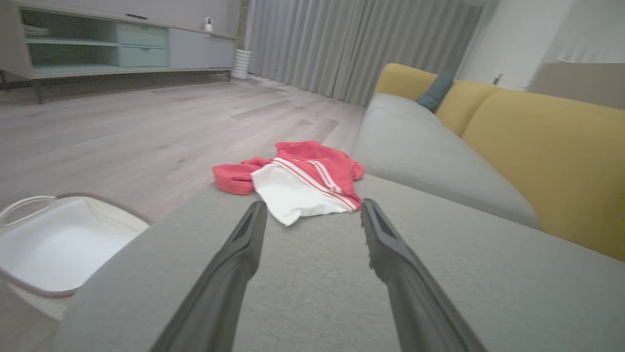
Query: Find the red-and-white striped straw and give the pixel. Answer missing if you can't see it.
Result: missing
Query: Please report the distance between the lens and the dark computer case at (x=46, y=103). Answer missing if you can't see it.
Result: missing
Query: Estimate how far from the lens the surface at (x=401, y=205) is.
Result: about 1.4 ft
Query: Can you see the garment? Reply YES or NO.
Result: YES
